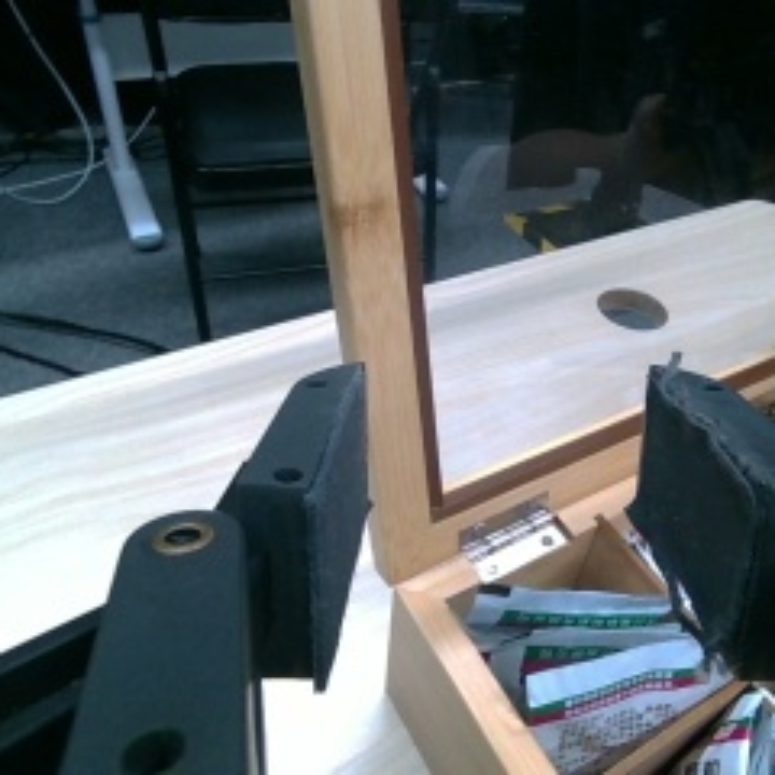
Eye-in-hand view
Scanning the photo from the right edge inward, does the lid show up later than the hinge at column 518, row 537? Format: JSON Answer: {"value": "no"}
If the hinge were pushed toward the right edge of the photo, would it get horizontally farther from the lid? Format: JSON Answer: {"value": "no"}
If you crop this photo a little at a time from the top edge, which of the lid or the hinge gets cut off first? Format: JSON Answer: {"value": "the lid"}
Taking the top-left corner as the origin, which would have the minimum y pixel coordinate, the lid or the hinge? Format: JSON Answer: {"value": "the lid"}
